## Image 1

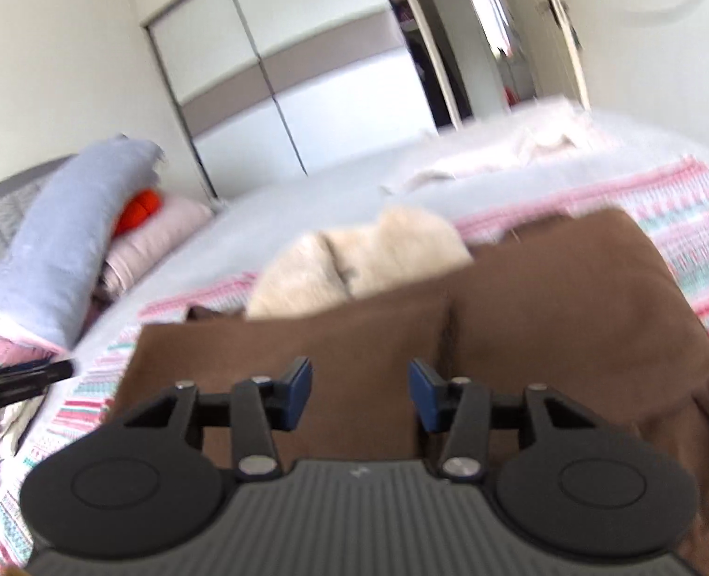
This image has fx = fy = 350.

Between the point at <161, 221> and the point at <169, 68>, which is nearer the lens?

The point at <161, 221>, it seems.

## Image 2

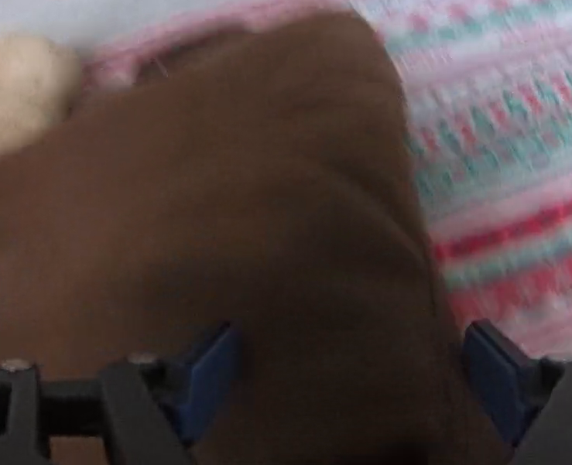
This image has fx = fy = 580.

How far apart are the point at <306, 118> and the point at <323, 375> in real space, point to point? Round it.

They're about 10 cm apart.

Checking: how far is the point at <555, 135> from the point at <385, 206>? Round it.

My estimate is 10 cm.

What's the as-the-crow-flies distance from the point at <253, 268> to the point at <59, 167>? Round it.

12 cm or so.

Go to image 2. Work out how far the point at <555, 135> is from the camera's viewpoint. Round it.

22 cm, roughly.

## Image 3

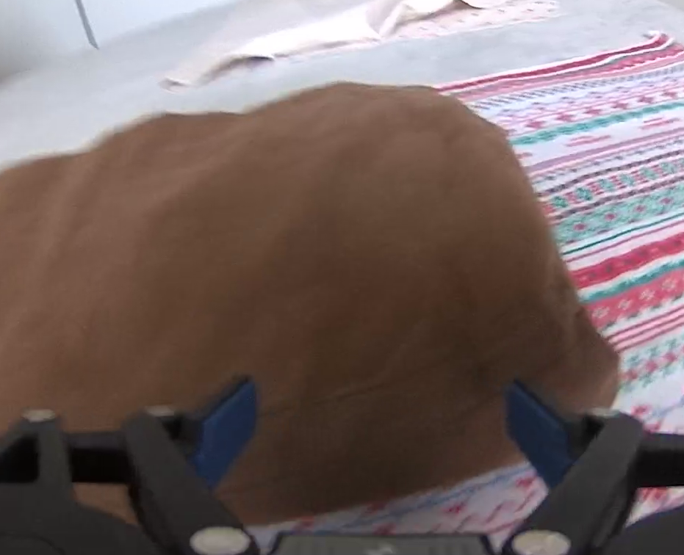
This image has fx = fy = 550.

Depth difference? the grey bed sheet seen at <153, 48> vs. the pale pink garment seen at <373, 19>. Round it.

The grey bed sheet seen at <153, 48> is farther by 33 cm.

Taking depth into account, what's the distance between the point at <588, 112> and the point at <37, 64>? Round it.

My estimate is 211 cm.

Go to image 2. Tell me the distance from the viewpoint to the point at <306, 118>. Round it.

Around 21 cm.

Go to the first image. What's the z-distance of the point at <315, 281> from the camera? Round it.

Looks like 39 cm.

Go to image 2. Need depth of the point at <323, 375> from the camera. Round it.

It's 15 cm away.

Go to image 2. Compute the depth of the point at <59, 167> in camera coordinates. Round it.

24 cm or so.

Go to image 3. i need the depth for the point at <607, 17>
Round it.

Close to 66 cm.

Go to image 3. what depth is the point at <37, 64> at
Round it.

The depth is 181 cm.

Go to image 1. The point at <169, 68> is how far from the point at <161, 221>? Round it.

The distance is about 156 cm.

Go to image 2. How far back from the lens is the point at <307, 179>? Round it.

18 cm.

